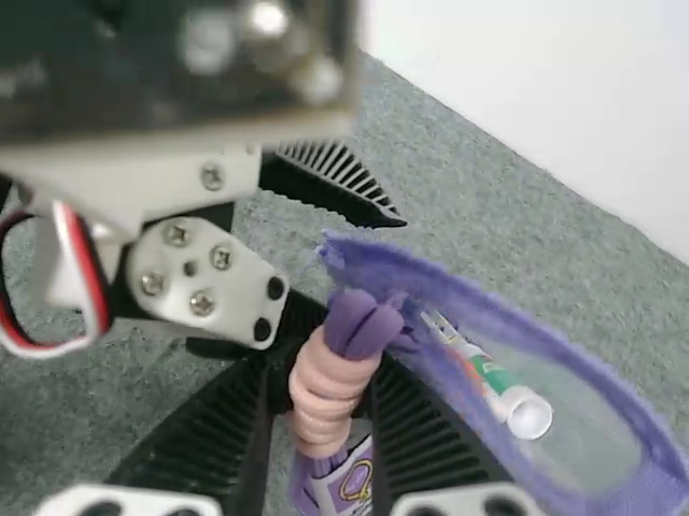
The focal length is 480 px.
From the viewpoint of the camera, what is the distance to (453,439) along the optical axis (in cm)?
9.2

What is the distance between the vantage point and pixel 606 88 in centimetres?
43.5

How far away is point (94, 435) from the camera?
0.272 metres

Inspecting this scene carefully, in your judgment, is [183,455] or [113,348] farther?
[113,348]

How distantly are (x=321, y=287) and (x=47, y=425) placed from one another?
186 mm

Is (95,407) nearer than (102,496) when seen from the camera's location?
No

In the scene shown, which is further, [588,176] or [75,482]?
[588,176]

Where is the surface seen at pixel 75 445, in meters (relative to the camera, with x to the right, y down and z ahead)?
(-0.152, 0.103, 0.267)

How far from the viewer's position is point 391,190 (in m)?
0.432

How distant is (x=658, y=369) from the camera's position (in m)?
0.408

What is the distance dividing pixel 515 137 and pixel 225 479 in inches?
19.53

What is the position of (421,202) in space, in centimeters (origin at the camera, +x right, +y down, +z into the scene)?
(6.1, -5.1, 43.7)

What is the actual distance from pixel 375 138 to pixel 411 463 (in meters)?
0.408

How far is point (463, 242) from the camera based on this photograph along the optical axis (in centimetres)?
42.4

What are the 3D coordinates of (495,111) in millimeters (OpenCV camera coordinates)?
(146, -152, 503)

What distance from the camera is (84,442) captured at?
0.881ft

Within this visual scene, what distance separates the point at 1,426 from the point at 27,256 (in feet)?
0.358

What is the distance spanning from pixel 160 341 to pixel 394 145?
0.278m

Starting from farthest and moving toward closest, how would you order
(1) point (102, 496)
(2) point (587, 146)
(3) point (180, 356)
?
(2) point (587, 146), (3) point (180, 356), (1) point (102, 496)

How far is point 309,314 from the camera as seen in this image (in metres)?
0.153

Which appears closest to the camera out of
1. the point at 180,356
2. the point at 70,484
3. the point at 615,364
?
the point at 70,484

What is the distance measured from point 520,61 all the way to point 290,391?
1.463ft

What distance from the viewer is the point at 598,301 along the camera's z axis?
43.0 cm
